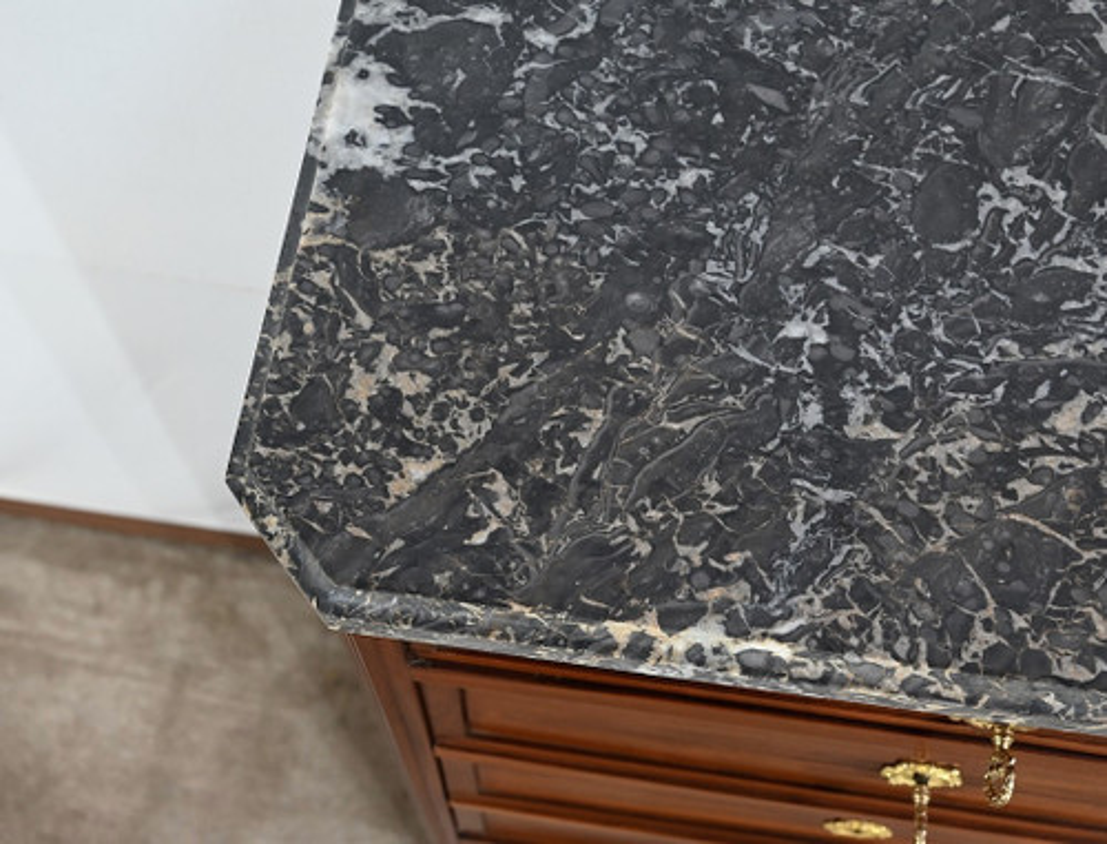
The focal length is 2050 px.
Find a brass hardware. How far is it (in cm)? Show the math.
Pixel: (999, 767)
Edge pixels: (997, 807), (1004, 725)
Size in pixels = sqrt((1004 - 997)^2 + (807 - 725)^2) = 82 px
Physical size ≈ 5.4 cm
Distance from the camera = focal length * physical size / size in pixels = 2050 * 5.4 / 82 = 135.0 cm
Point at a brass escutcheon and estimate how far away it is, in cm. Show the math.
Pixel: (922, 774)
Edge pixels: (882, 772), (959, 778)
Size in pixels = sqrt((959 - 882)^2 + (778 - 772)^2) = 77 px
Physical size ≈ 5.4 cm
Distance from the camera = focal length * physical size / size in pixels = 2050 * 5.4 / 77 = 143.8 cm
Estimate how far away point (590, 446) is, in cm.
124.4
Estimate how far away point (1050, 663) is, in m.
1.19
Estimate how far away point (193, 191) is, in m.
1.69
